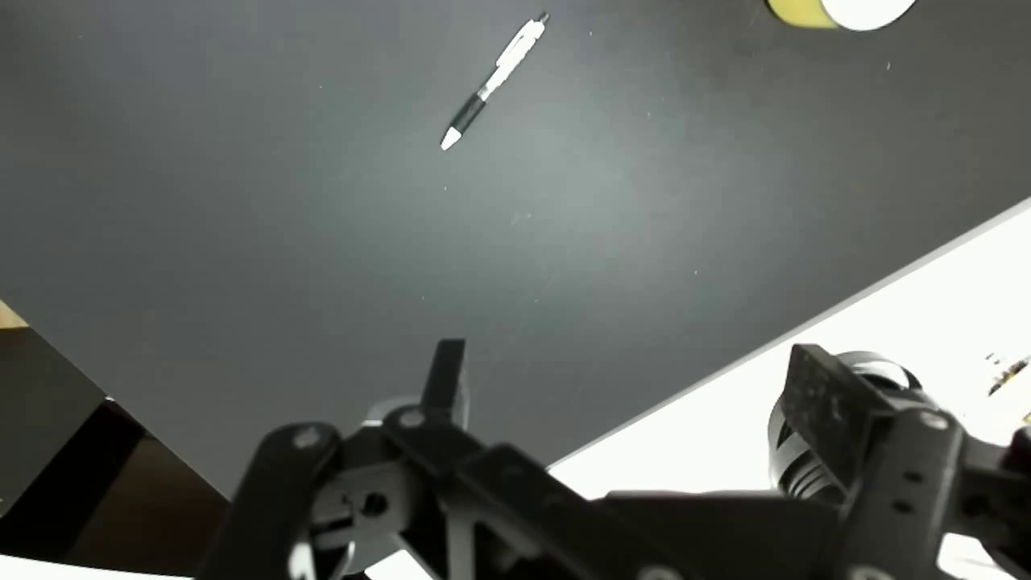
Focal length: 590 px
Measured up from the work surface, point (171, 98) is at 0cm.
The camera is 53cm above the work surface.
